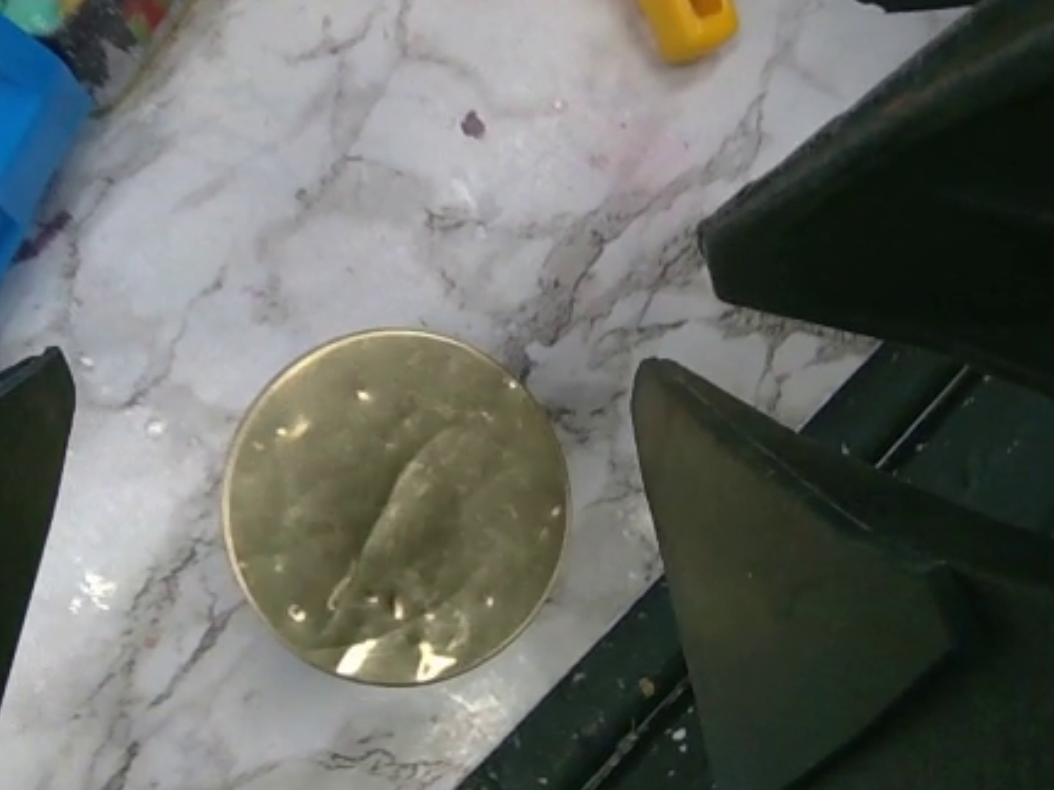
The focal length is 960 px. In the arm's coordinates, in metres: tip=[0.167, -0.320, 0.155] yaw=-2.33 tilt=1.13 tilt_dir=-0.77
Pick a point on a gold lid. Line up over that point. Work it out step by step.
Gold lid: at (394, 486)
Where the gripper would land: (361, 427)
Gap right in the image ≈ 0.007 m
Gap up in the image ≈ -0.014 m
Image right, in the arm's axes = (cos(yaw), sin(yaw)) = (cos(-2.33), sin(-2.33)) = (-0.688, -0.725)
Image up, in the arm's axes = (-sin(yaw), cos(yaw)) = (0.725, -0.688)
Move = gap right * image right + gap up * image up = 0.007 * (-0.688, -0.725) + (-0.014) * (0.725, -0.688) = (-0.015, 0.005) m
Goal = tip + move = (0.167, -0.320) + (-0.015, 0.005) = (0.152, -0.315) m
Distance to move = sqrt((-0.015)^2 + 0.005^2) = 0.016 m
Lined up already (within 0.02 m)? 0.016 < 0.02, so yes
